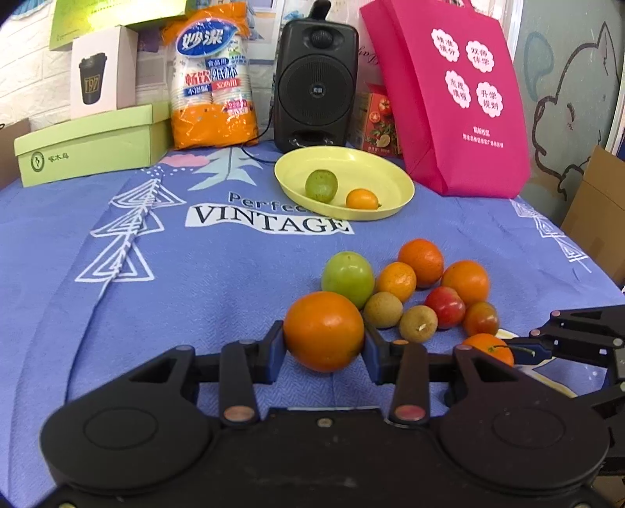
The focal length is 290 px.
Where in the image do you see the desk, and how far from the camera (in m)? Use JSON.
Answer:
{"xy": [195, 273], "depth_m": 0.209}

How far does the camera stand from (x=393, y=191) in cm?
37.9

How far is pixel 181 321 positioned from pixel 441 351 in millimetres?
176

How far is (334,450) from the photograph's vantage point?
1.91 inches

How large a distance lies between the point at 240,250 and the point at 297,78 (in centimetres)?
30.0

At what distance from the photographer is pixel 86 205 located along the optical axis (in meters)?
0.259

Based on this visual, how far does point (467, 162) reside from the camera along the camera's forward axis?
15.94 inches

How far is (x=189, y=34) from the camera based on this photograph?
1.058ft

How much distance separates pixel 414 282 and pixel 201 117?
0.398 m

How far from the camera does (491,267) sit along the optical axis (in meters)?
0.278

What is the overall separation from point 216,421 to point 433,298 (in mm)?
174

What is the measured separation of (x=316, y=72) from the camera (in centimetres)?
37.7

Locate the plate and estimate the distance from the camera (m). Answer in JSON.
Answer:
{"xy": [394, 187], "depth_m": 0.385}

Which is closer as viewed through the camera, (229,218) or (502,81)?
(229,218)

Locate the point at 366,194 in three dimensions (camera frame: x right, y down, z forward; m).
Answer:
(0.047, -0.069, 0.308)

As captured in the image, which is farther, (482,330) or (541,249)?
(541,249)

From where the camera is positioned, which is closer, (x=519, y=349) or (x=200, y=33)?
(x=519, y=349)

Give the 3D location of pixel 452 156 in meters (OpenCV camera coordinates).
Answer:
(0.195, -0.150, 0.387)

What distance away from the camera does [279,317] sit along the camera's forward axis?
0.191 m
